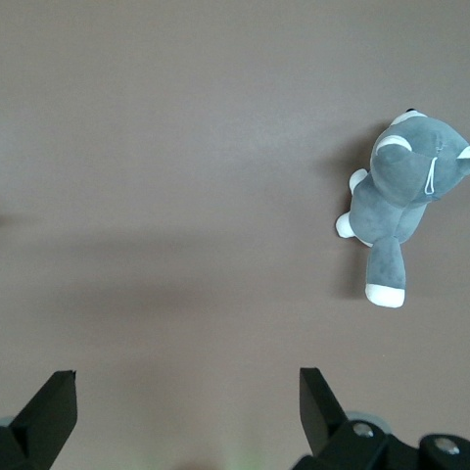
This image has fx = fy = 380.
- the grey plush cat seen at x=420, y=157 horizontal offset from tool tip: Right by 0.268 m.
- the grey plush cat seen at x=420, y=157 height off gripper centerline, wrist view: Up by 0.122 m.
- the grey plush cat seen at x=420, y=157 forward distance from tips along the approach axis: 0.310 m.
